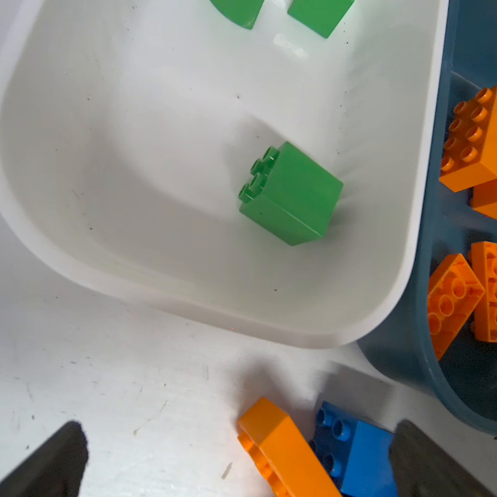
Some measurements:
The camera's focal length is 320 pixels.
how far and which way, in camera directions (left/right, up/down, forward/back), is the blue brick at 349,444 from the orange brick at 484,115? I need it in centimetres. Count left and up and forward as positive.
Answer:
[+11.3, -17.5, -5.9]
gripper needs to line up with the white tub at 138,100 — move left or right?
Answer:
left
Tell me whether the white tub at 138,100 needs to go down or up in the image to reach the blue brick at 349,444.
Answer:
down
